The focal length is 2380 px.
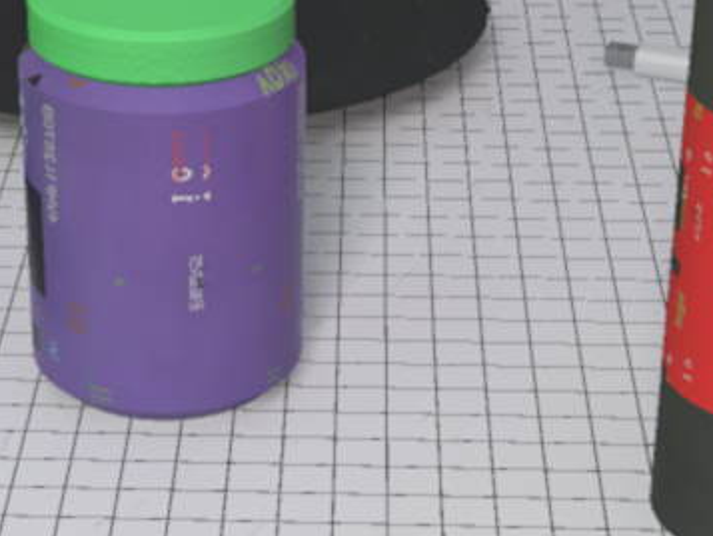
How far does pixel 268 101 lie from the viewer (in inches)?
23.99

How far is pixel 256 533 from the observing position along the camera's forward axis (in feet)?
1.954

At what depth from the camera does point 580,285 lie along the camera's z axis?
72.1 centimetres

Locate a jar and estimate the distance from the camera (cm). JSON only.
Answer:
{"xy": [164, 179], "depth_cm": 60.5}

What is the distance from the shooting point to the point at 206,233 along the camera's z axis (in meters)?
0.614

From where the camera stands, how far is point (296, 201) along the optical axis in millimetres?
637

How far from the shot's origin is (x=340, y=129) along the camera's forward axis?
0.823 metres
